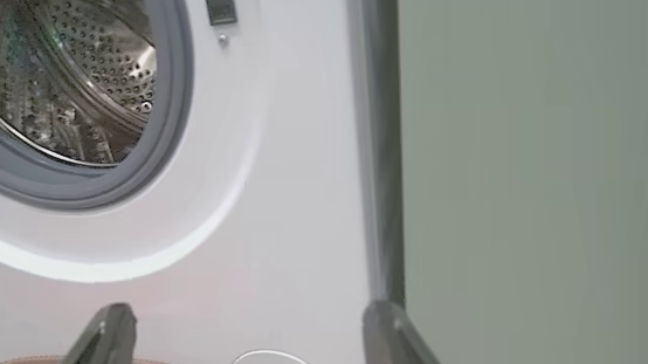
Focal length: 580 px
[request] From the camera, how far is the spot at (367,143)? A rough figure will do. Answer in a sentence.
[reply] The image puts the spot at (367,143) at a depth of 49 cm.
[request] Looking at this photo, would you say the spot at (380,273) is nearer to the camera than the spot at (474,109)? Write 1 for yes and 0 for no.
[reply] 0
[request] Let me know the depth of the spot at (473,229). A rough figure will do. Answer in a sentence.
[reply] Relative to the camera, the spot at (473,229) sits at a depth of 52 cm.
[request] Give the 3D distance separating the spot at (523,201) and the spot at (380,273). A rough figure will do. Answer in a sentence.
[reply] The real-world distance between the spot at (523,201) and the spot at (380,273) is approximately 14 cm.
[request] What's the camera depth reading for the spot at (405,272)? A rough figure will do. Answer in a sentence.
[reply] The distance between the lens and the spot at (405,272) is 56 cm.
[request] Give me the depth of the spot at (523,201). A rough figure will do. Answer in a sentence.
[reply] The spot at (523,201) is at a depth of 50 cm.
[request] What distance is the spot at (640,330) from the camera at? A rough figure will do. Answer in a sentence.
[reply] Looking through the camera, the spot at (640,330) is about 54 cm away.
